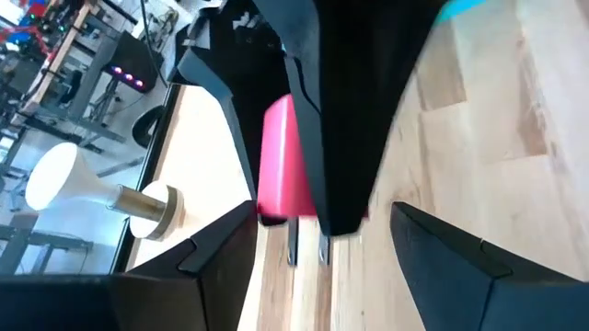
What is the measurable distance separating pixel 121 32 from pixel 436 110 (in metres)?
3.695

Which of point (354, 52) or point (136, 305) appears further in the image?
point (354, 52)

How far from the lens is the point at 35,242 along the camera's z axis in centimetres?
276.9

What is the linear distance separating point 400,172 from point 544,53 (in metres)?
0.150

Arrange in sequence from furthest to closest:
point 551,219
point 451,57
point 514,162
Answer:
point 451,57, point 514,162, point 551,219

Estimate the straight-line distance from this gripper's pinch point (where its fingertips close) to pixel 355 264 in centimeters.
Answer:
18.0

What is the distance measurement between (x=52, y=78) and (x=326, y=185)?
359.5 cm

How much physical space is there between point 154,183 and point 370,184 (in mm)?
520

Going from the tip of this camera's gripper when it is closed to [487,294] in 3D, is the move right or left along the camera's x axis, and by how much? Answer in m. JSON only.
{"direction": "right", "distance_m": 0.028}

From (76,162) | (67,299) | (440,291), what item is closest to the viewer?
(67,299)

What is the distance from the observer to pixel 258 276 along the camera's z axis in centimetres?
33.2

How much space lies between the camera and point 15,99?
8.808ft

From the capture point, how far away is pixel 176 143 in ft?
1.903

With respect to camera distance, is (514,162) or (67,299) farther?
(514,162)

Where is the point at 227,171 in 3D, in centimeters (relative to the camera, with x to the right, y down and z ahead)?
(-10.2, 0.4, 44.4)

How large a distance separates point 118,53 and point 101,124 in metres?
0.813

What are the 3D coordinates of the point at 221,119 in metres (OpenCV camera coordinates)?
(-0.129, -0.085, 0.514)

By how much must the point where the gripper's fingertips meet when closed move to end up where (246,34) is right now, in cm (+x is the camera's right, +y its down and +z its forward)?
(-3.2, -7.7, 1.8)

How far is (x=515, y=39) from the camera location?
26.3 cm

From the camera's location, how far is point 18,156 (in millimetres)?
2903

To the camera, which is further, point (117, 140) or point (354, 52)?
point (117, 140)

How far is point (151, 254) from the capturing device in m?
0.479

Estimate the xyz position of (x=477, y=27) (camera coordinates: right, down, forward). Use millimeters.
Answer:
(178, -140, 291)

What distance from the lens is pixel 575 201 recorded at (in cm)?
19.7

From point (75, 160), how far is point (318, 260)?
0.337m

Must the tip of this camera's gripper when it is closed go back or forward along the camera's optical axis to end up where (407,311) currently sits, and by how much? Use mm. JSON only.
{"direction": "forward", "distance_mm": 121}

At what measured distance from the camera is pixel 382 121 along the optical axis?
84 mm
